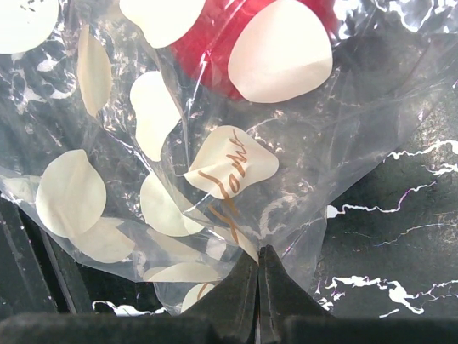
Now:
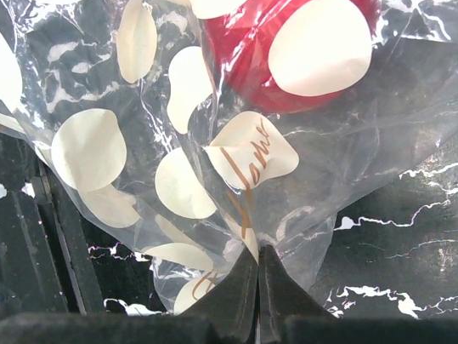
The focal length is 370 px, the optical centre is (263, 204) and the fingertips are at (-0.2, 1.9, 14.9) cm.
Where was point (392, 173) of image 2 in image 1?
[373, 157]
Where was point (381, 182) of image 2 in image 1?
[365, 171]
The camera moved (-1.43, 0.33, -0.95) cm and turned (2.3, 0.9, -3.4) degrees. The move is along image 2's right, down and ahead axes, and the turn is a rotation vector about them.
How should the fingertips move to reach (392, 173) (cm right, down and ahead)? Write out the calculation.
Match in image 1: (373, 157)
Lens distortion: small
Without the rotation = (373, 157) rotated by (-2.3, -0.9, 3.4) degrees = (368, 179)
Disparity in x = 368 - 392 = -24 px
Pixels from centre = 368 - 263 = 105 px
Depth = (focal length * move right - pixels from centre * move ahead) / disparity = (370 * (-1.43) - 105 * (-0.95)) / (-24) = (-529.1 - (-99.75)) / (-24) = -429.35 / (-24) = 17.9 cm
Right of the camera = (x - centre x) * depth / focal length = (392 - 263) * 17.9 / 370 = 6.2 cm
Down from the camera = (y - centre y) * depth / focal length = (173 - 204) * 17.9 / 370 = -1.5 cm
Offset = (right, down, depth) - fingertips = (6.2, -1.5, 17.9) - (-0.2, 1.9, 14.9) = (6.4, -3.4, 3.0) cm
Would the fingertips close on that exact spot? no
